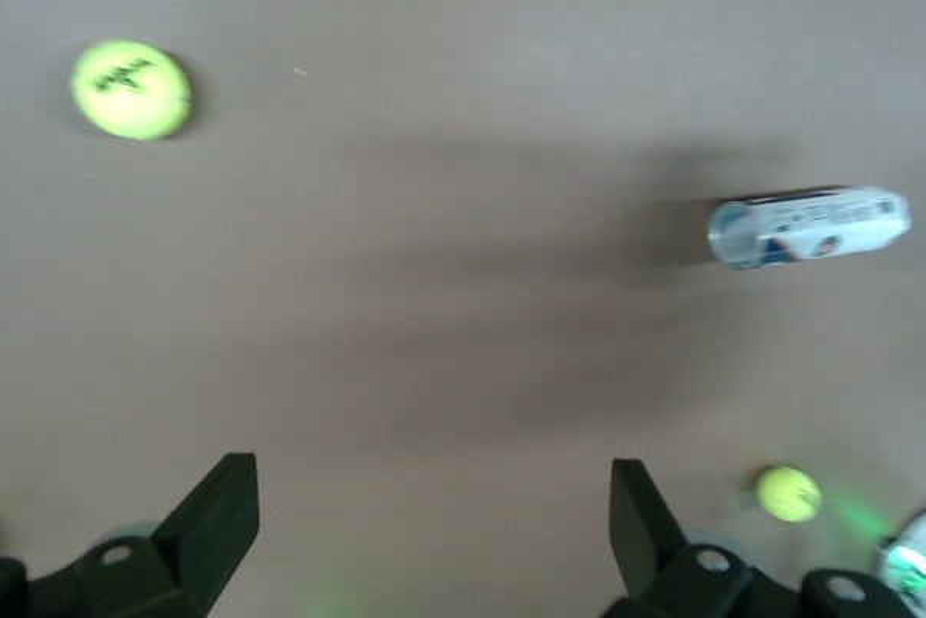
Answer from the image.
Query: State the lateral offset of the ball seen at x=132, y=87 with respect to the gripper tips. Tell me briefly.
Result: About 22.4 centimetres to the left.
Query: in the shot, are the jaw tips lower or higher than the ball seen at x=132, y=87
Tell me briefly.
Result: In the shot, the jaw tips appear lower than the ball seen at x=132, y=87.
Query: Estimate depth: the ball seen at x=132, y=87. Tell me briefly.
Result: Roughly 40.9 centimetres from the viewpoint.
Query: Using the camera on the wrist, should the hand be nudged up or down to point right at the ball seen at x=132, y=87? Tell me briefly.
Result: Direction: up.
